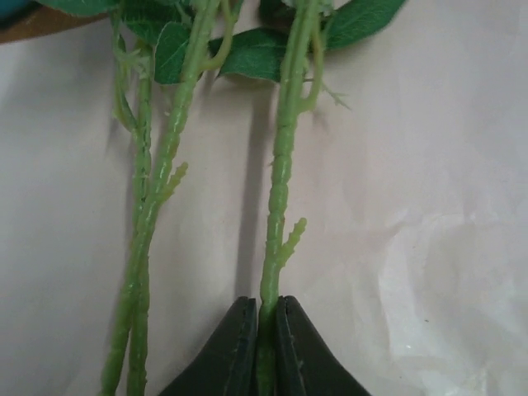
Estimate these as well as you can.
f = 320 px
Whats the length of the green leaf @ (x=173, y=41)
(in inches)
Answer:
0.8 inches
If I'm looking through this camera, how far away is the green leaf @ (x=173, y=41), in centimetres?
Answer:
10.9 centimetres
